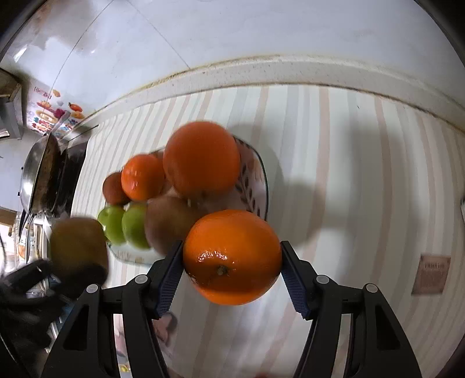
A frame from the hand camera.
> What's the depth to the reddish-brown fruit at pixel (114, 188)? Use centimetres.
21.7 cm
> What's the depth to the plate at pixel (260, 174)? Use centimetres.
16.8 cm
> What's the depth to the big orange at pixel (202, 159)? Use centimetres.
14.0 cm
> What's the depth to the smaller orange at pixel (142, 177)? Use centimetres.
19.8 cm
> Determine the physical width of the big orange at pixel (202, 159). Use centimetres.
7.0 cm
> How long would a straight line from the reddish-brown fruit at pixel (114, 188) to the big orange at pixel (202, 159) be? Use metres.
0.163 m
